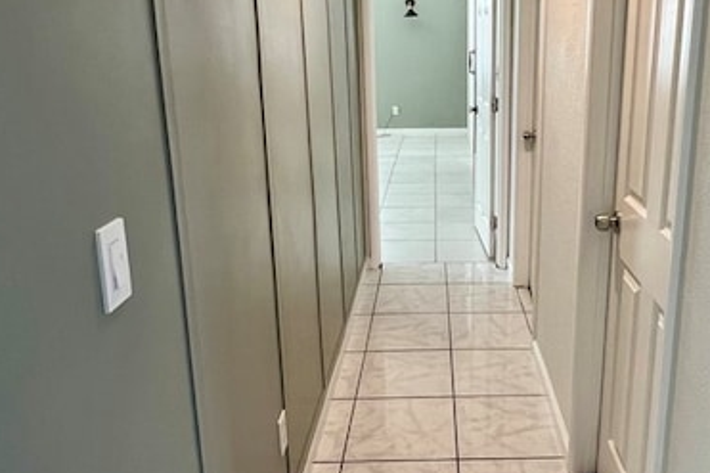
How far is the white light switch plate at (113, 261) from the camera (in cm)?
93.7
